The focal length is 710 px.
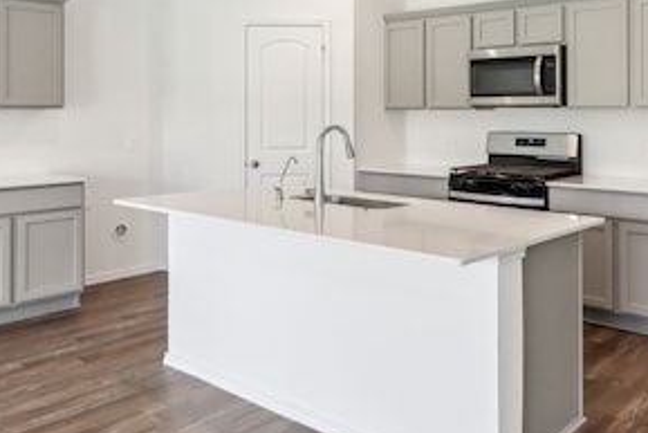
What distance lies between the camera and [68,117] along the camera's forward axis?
18.1 feet

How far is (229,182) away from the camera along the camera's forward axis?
5640mm

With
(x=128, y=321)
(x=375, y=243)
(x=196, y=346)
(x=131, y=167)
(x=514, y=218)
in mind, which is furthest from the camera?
(x=131, y=167)

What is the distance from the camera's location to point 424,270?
105 inches

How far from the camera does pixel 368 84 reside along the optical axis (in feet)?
18.6

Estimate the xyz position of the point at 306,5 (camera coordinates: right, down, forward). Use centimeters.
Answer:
(-13, -166, 544)

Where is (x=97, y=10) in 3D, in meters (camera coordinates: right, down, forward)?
(-1.75, -1.62, 5.54)

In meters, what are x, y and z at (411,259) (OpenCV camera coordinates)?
(0.34, 0.15, 2.71)

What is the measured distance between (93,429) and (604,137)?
12.1 ft

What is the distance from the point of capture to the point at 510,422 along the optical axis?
2.54 meters

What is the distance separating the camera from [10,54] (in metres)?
4.91

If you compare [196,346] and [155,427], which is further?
[196,346]

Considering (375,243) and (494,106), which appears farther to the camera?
(494,106)

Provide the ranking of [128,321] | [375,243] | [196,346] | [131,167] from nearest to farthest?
[375,243]
[196,346]
[128,321]
[131,167]

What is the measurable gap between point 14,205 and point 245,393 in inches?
87.7

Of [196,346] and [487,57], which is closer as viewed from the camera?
[196,346]

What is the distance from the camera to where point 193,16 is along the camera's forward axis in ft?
18.6

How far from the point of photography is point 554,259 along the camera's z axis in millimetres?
2785

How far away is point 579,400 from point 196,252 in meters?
1.98

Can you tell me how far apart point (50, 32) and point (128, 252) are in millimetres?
1842

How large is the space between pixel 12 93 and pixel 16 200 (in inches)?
30.7

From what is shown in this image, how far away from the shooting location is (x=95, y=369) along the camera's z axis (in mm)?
3952

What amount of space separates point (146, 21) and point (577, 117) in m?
3.52
